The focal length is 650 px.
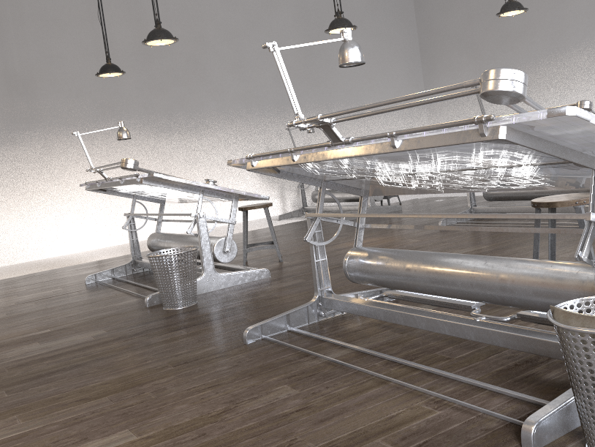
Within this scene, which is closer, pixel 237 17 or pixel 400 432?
pixel 400 432

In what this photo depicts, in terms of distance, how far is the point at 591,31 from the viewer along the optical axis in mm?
9286

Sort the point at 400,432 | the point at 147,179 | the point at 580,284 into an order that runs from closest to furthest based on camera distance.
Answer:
the point at 400,432 → the point at 580,284 → the point at 147,179

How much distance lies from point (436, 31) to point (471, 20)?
34.6 inches

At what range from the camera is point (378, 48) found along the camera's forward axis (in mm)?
11898

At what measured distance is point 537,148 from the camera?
6.12 ft

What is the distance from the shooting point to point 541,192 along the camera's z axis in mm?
6082

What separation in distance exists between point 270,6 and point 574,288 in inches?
371

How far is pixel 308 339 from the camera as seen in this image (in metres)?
3.16

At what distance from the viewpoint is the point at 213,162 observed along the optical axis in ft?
33.6

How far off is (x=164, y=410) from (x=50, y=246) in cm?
714

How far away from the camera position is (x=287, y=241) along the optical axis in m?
7.14

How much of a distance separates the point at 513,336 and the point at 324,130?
103cm

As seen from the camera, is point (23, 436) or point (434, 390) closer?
point (434, 390)

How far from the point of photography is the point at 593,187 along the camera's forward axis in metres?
2.02

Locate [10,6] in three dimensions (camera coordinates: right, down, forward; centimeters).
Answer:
(-383, -290, 870)

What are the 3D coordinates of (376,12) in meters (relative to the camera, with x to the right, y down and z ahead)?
(1.48, -3.94, 11.87)

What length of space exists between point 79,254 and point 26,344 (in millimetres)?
5162

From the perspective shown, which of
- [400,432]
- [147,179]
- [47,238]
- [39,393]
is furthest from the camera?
[47,238]

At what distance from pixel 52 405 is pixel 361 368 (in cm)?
128

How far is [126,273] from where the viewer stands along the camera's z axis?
622 centimetres

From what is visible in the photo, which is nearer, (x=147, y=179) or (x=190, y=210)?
(x=147, y=179)

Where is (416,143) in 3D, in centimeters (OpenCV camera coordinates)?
(39, -26, 210)
